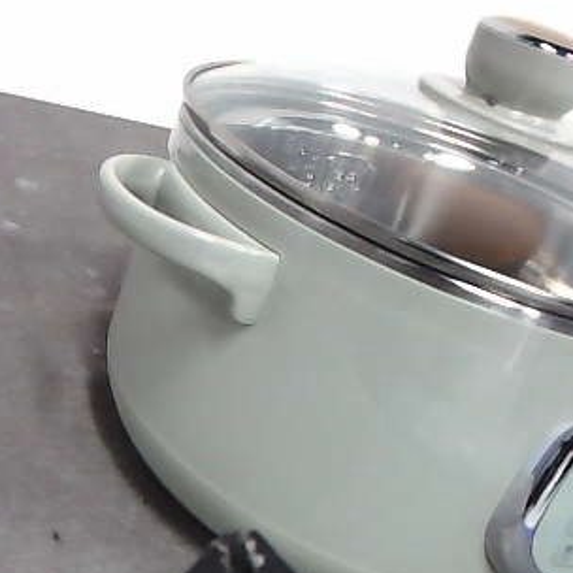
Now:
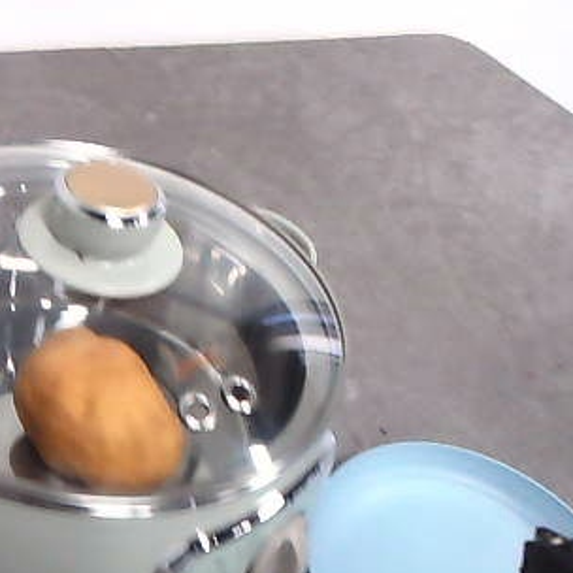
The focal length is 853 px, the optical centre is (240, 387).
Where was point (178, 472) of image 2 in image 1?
hidden
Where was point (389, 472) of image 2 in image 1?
out of view
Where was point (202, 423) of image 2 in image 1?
hidden
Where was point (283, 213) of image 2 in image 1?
out of view
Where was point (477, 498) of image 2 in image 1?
out of view
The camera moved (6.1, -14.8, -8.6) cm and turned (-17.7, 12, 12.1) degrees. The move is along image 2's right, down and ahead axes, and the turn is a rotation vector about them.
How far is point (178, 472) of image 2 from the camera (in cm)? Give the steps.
Same point in image 1: hidden, so can't triangulate
Depth by eye: about 40.7 cm
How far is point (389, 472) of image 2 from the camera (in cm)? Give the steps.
Same point in image 1: out of view, so can't triangulate
Depth by eye: about 53.7 cm
